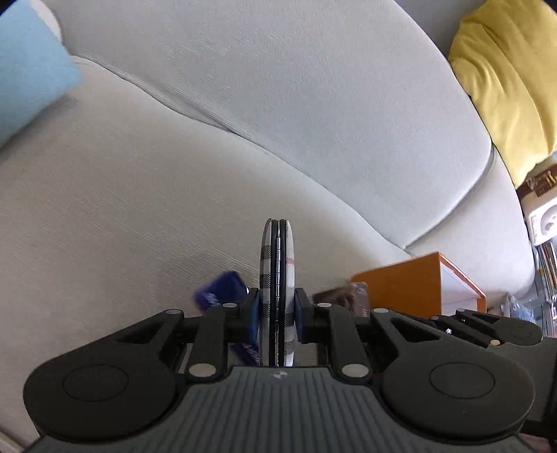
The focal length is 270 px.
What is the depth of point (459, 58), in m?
0.307
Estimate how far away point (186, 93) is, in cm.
27.7
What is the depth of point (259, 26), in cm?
23.3
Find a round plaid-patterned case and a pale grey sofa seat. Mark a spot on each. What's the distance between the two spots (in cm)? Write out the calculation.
Round plaid-patterned case: at (277, 271), depth ≈ 13.1 cm
Pale grey sofa seat: at (121, 209), depth ≈ 18.2 cm
Offset in the image plane ≈ 13.2 cm
Depth offset = 18.2 − 13.1 = 5.1 cm
Straight-line distance = √(offset in the image plane² + depth offset²) = √(13.2² + 5.1²) = 14.2 cm
